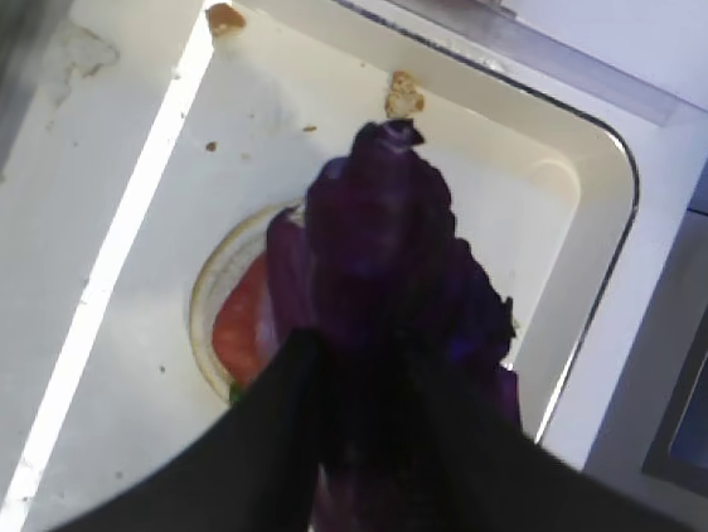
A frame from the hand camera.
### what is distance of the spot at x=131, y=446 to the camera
approx. 238 millimeters

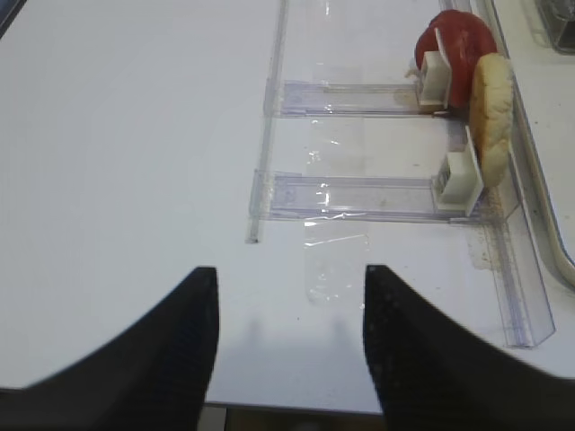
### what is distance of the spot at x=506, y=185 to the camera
approx. 318 millimeters

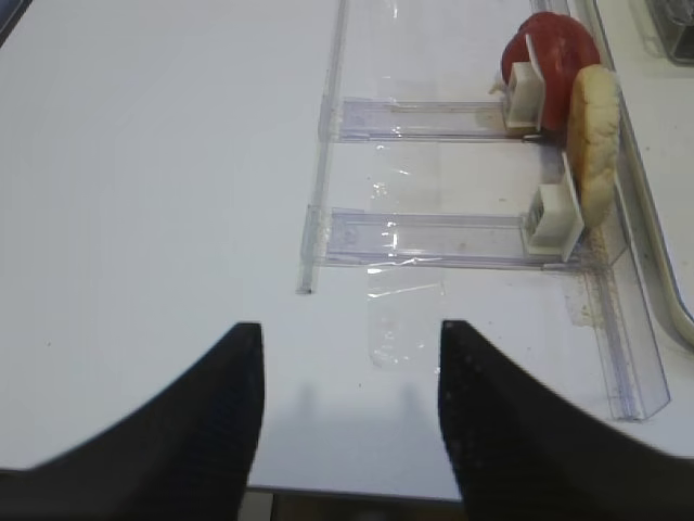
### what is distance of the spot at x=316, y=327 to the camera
approx. 296 millimeters

